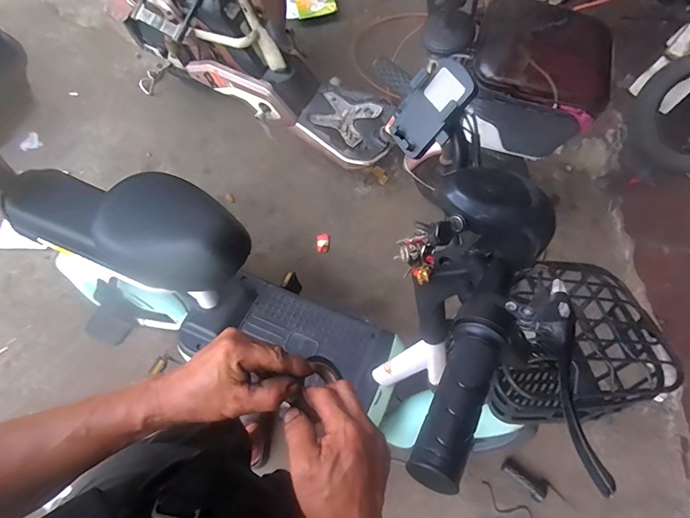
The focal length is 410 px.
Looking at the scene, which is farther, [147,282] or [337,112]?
[337,112]

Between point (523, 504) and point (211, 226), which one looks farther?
point (523, 504)

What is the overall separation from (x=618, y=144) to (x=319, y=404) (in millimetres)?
1590

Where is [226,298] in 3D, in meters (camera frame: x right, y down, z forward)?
(-0.321, 0.107, 1.106)

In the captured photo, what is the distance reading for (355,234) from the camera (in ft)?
4.81

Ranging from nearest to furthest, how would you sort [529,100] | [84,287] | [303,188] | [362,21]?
[529,100] < [84,287] < [303,188] < [362,21]

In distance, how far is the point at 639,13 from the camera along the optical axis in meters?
1.63

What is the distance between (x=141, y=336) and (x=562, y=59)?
1.22 meters

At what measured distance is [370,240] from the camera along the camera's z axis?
4.800 feet

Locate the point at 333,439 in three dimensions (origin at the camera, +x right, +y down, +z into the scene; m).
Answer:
(-0.010, 0.147, 0.335)

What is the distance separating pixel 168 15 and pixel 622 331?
1.33 metres

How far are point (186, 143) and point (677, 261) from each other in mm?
1759

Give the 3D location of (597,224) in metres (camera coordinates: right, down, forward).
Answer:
(0.878, -0.119, 1.413)

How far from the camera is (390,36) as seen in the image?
150.8 centimetres

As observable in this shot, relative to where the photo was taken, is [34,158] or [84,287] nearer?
[84,287]

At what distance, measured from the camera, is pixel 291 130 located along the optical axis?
55.33 inches

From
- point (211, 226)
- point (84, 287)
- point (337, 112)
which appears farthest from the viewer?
point (337, 112)

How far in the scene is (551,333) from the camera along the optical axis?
1.077ft

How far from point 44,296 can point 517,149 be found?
1.50 metres

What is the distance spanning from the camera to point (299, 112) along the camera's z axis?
1360 millimetres

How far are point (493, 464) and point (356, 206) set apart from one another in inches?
36.65

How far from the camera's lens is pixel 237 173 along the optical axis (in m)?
1.51

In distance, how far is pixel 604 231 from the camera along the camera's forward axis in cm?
140.4
